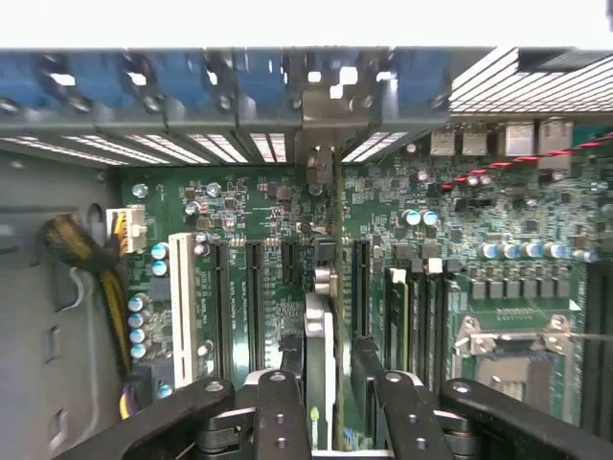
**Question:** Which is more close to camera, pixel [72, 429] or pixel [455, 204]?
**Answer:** Pixel [72, 429].

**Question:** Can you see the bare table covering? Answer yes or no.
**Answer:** No.

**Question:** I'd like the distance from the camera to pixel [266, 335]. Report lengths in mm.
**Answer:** Approx. 223 mm.

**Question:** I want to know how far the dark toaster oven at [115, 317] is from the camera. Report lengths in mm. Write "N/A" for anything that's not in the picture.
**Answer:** N/A

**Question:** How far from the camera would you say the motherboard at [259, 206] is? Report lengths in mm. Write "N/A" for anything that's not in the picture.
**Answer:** Approx. 218 mm.

